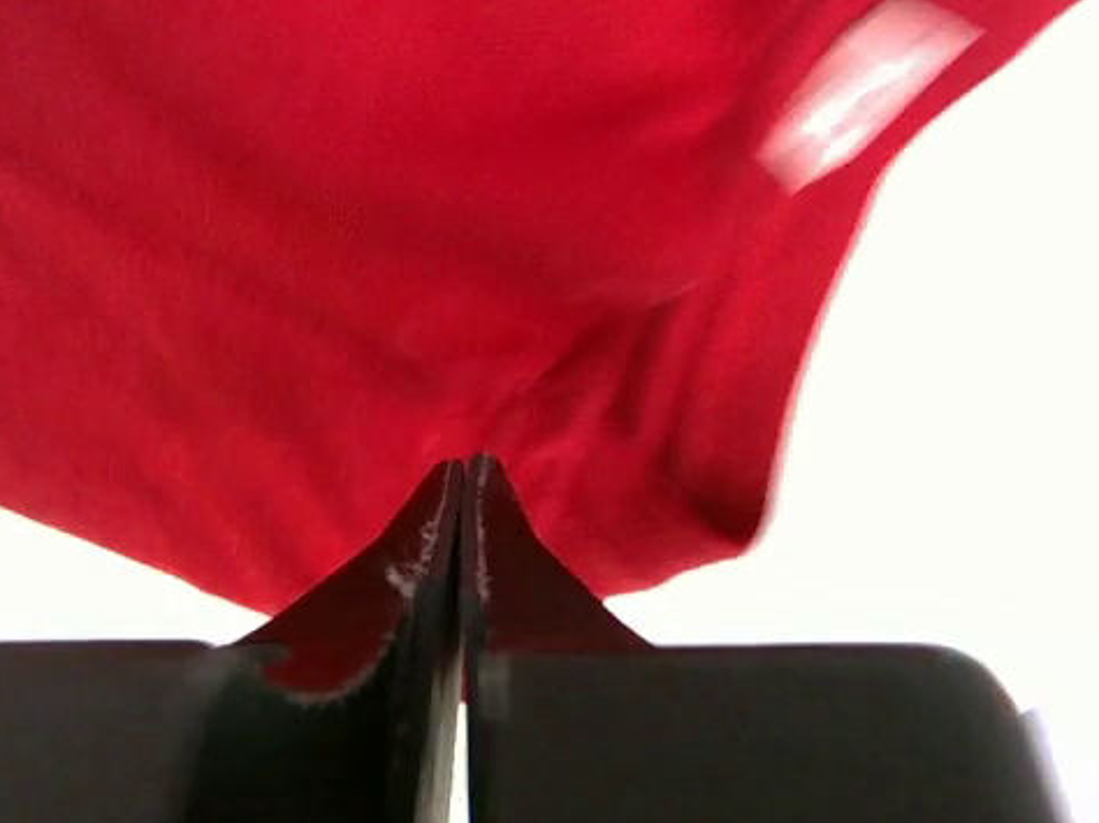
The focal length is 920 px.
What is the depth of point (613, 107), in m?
0.16
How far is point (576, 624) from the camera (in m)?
0.08
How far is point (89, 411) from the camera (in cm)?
16.7
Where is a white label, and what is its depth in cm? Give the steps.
Position in the image: (868, 86)
Edge pixels: (770, 172), (940, 7)
Span in the image = sqrt((940 - 770)^2 + (172 - 7)^2) = 237 px
Actual span ≈ 3.9 cm
Depth = focal length * actual span / span in the image = 920 * 3.9 / 237 = 15.1 cm
